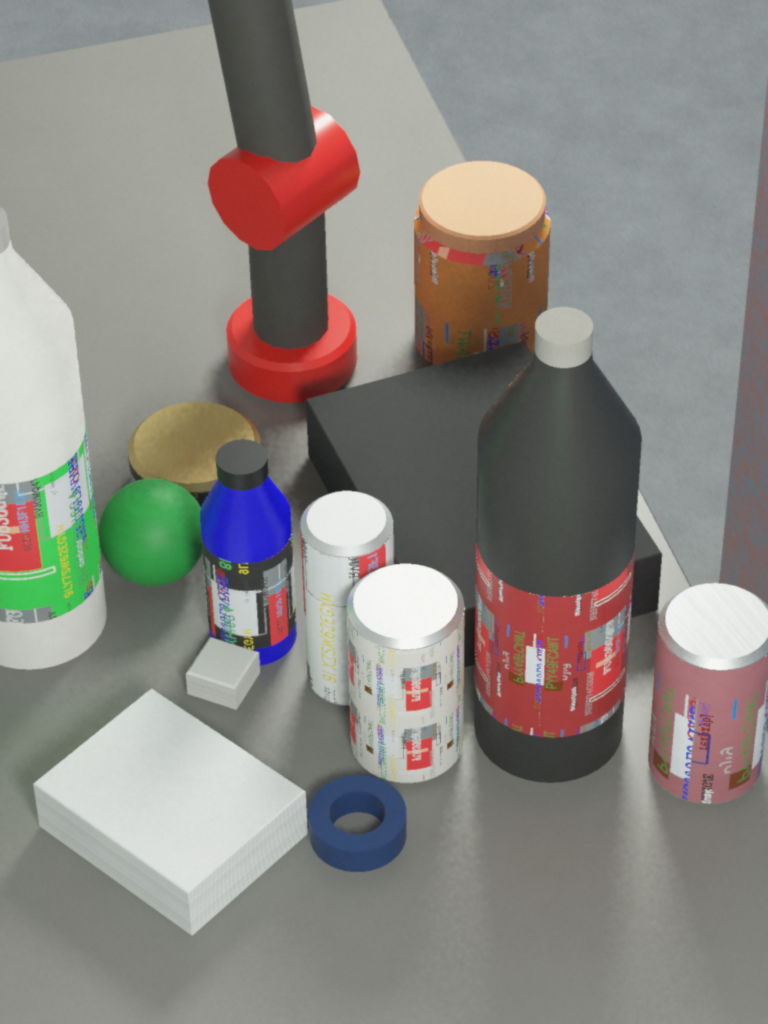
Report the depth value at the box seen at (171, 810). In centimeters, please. 161
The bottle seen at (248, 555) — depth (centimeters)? 168
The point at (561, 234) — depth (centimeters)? 343
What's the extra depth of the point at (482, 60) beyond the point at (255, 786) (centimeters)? 207
